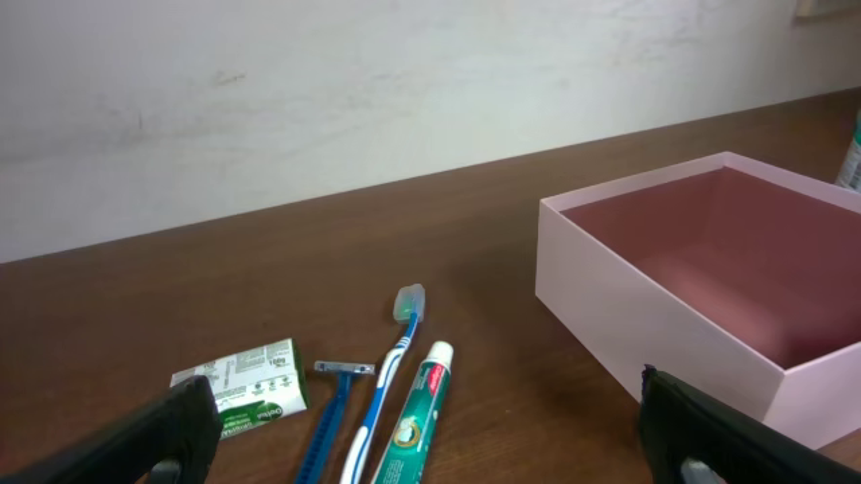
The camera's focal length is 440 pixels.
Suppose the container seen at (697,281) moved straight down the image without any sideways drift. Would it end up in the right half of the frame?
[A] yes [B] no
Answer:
[A] yes
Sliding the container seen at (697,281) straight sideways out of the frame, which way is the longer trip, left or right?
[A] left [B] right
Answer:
[A] left
